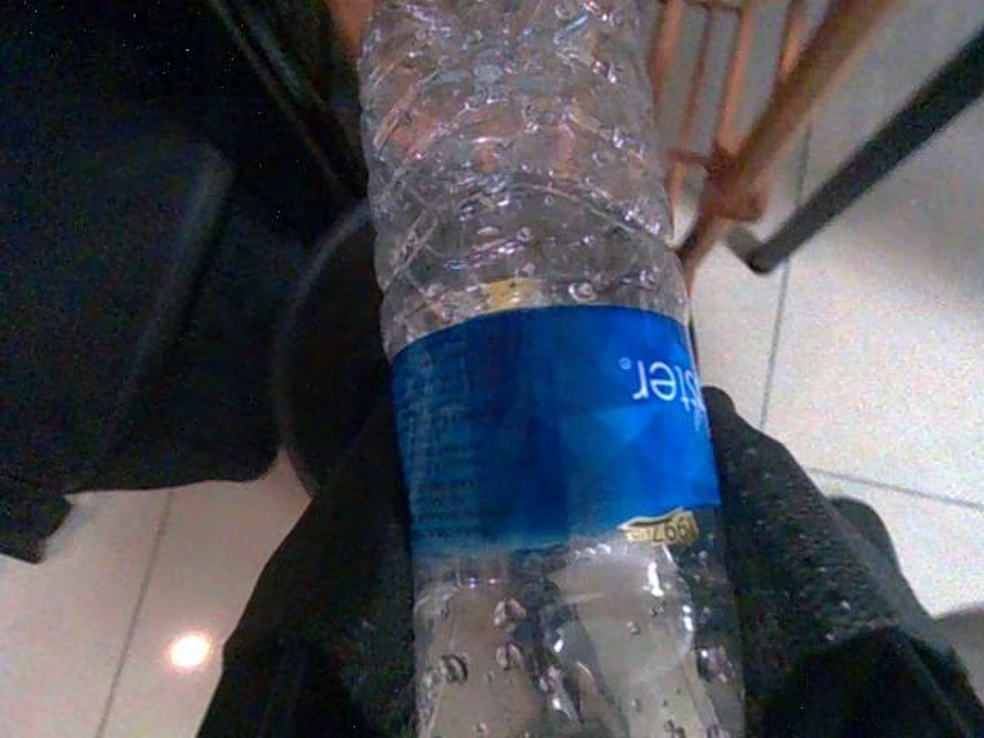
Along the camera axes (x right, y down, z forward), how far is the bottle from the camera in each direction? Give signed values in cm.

0.7, 2.4, 6.2

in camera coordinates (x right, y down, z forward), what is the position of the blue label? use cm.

0.5, 0.6, 6.5

